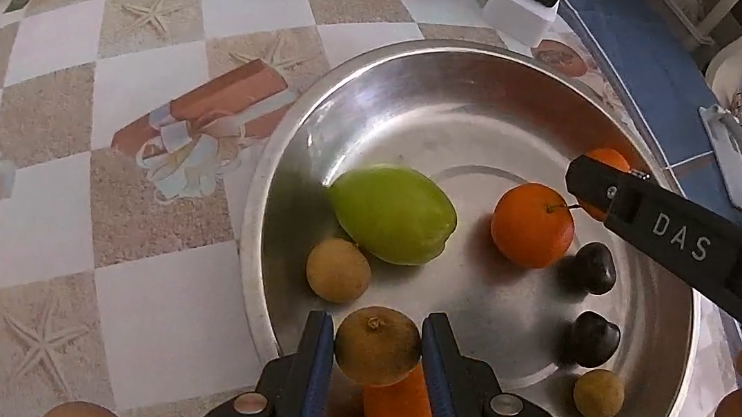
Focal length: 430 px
**The brown fruit at (378, 347) is fixed. To meet it, should the steel bowl at (482, 120) go farther from the camera or closer to the camera? Reply with one of those two words. Answer in JSON.**
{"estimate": "closer"}

**In the robot's view, is the green mango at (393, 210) wider than 10cm? Answer in JSON.**
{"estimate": false}

